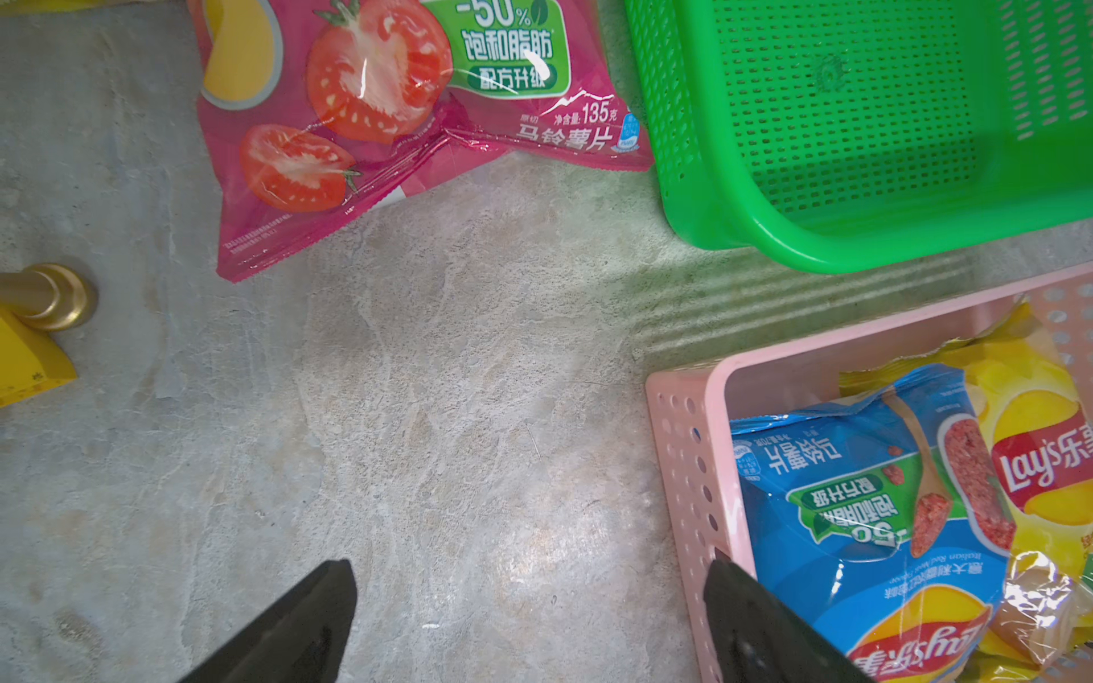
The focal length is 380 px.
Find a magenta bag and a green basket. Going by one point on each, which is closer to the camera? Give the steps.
Magenta bag: pixel (358, 101), depth ≈ 14.0 cm
Green basket: pixel (867, 134), depth ≈ 29.1 cm
Depths: 14.0 < 29.1
Answer: magenta bag
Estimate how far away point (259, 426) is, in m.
0.206
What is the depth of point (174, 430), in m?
0.198
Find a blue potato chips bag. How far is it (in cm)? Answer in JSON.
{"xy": [878, 558], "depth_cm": 18.6}
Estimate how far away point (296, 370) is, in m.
0.210
